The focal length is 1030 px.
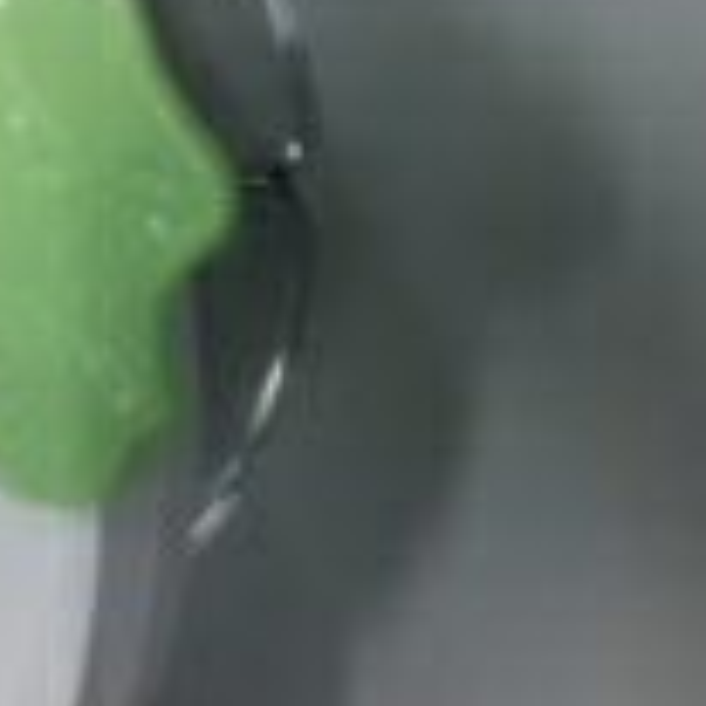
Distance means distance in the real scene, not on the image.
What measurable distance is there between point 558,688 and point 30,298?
0.143 m

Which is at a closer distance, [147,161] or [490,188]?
[147,161]

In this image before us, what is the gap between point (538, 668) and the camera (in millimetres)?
209

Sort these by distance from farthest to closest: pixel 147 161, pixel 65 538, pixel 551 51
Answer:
pixel 551 51, pixel 65 538, pixel 147 161

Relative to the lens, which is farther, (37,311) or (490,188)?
(490,188)

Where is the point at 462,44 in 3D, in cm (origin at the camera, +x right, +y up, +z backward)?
(2.0, 5.5, -18.8)

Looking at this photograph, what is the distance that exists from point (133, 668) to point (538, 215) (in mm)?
106

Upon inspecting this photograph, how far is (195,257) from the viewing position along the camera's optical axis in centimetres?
10.1

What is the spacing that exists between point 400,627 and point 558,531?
0.041 metres

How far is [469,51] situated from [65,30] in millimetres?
103

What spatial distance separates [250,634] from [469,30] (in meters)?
0.135

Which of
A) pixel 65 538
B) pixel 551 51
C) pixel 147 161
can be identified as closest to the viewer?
pixel 147 161

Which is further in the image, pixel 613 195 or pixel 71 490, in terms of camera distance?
pixel 613 195

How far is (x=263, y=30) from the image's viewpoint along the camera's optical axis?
7.67 inches

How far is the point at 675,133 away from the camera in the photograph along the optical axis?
181mm

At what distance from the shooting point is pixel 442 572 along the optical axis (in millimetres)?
213

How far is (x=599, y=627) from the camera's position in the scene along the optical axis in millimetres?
204

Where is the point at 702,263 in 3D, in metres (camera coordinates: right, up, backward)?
(0.062, 0.016, -0.183)

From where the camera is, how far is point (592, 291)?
18.9cm

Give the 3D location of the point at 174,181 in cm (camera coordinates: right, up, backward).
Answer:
(-1.7, 1.6, -9.9)

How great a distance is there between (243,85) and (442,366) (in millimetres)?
65

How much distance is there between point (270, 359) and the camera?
0.703ft

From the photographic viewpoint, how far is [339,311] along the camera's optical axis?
208 millimetres
